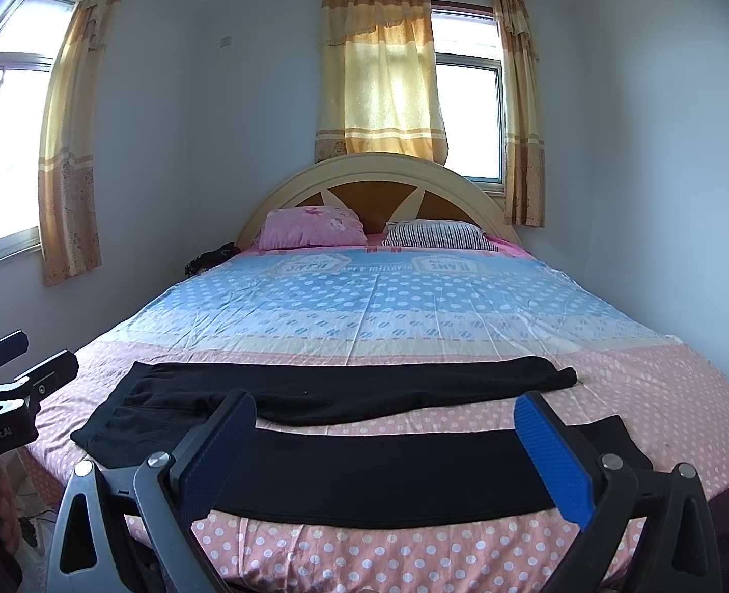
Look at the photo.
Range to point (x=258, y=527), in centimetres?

26 cm

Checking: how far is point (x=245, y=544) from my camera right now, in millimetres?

234 mm

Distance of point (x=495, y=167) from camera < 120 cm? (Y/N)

N

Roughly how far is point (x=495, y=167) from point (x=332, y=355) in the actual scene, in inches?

77 in

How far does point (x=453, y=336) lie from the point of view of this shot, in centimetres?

67 cm

